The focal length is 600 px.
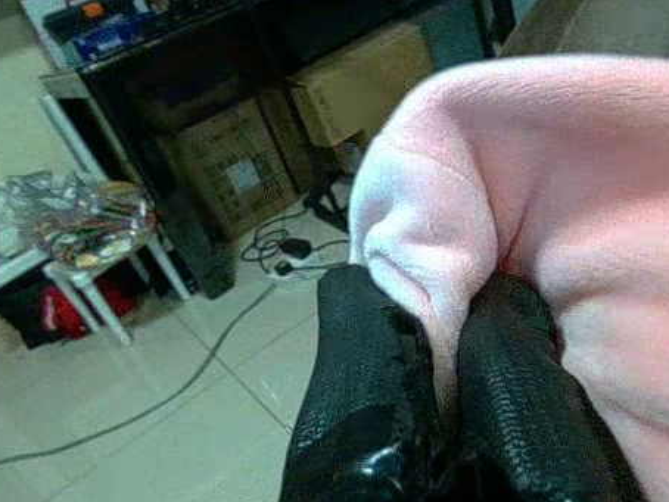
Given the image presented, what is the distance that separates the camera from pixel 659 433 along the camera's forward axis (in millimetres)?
65

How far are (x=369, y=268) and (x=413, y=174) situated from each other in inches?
0.56

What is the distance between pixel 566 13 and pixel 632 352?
0.554 m

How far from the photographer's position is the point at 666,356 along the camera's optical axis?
0.066 meters

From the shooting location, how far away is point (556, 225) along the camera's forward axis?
0.270 feet

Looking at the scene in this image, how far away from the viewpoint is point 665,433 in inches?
2.55

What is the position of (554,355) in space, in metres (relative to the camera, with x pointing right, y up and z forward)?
(0.024, -0.012, 0.065)

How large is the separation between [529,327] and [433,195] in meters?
0.021

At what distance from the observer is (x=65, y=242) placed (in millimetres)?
1522

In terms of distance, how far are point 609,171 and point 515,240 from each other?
0.058ft

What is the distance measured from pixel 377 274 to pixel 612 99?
36 mm

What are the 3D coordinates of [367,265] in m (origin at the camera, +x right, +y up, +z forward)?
(0.005, -0.002, 0.085)

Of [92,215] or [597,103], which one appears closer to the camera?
[597,103]

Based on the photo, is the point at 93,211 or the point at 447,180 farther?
the point at 93,211

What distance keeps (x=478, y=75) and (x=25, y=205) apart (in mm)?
1701

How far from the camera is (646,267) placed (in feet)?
0.230

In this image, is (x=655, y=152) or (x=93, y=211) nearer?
(x=655, y=152)

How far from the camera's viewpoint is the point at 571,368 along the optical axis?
0.077 meters

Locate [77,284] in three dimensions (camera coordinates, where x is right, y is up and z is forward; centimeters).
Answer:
(-63.4, -8.3, 154.3)

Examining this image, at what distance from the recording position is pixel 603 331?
0.242ft

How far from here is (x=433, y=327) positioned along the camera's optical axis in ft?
0.244
